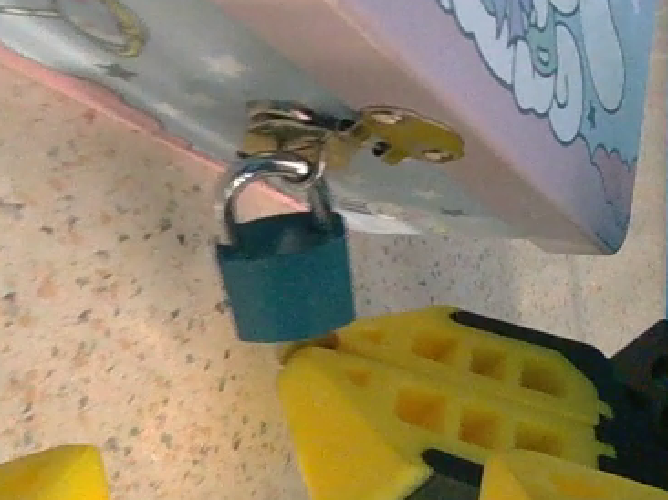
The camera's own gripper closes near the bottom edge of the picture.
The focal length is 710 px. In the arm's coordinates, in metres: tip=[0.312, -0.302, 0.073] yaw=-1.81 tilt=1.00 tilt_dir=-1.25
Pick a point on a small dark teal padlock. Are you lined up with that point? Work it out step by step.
Small dark teal padlock: pixel (285, 269)
Spot straight below the gripper: (30, 406)
Error right in the picture: about 0.029 m
Error up in the picture: about 0.026 m
Picture right, in the arm's axes = (cos(yaw), sin(yaw)) = (cos(-1.81), sin(-1.81)) = (-0.237, -0.972)
Picture up, in the arm's axes = (-sin(yaw), cos(yaw)) = (0.972, -0.237)
Move = error right * picture right + error up * picture up = 0.029 * (-0.237, -0.972) + 0.026 * (0.972, -0.237) = (0.018, -0.034) m
Goal = tip + move = (0.312, -0.302) + (0.018, -0.034) = (0.330, -0.336) m
Length of the move = sqrt(0.018^2 + (-0.034)^2) = 0.038 m
Lined up (within 0.02 m)? 0.038 >= 0.02, so no
